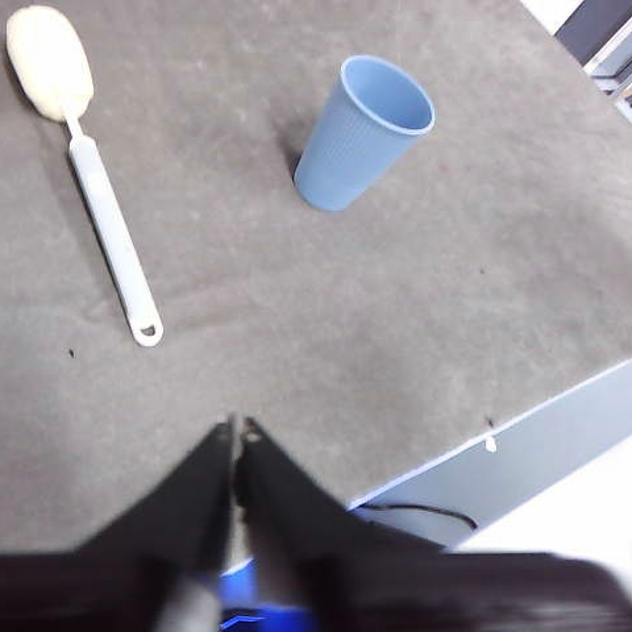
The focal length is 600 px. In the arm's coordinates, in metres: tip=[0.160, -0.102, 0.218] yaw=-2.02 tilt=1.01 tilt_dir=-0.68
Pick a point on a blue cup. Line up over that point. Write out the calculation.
Blue cup: at (364, 124)
Spot straight below the gripper: (89, 607)
Error right in the image: about 0.141 m
Error up in the image: about 0.316 m
Image right, in the arm's axes = (cos(yaw), sin(yaw)) = (cos(-2.02), sin(-2.02)) = (-0.434, -0.901)
Image up, in the arm's axes = (-sin(yaw), cos(yaw)) = (0.901, -0.434)
Move = error right * image right + error up * image up = 0.141 * (-0.434, -0.901) + 0.316 * (0.901, -0.434) = (0.224, -0.264) m
Goal = tip + move = (0.160, -0.102) + (0.224, -0.264) = (0.384, -0.366) m
Distance to move = sqrt(0.224^2 + (-0.264)^2) = 0.346 m
Lined up before moving (within 0.02 m)? 0.346 >= 0.02, so no
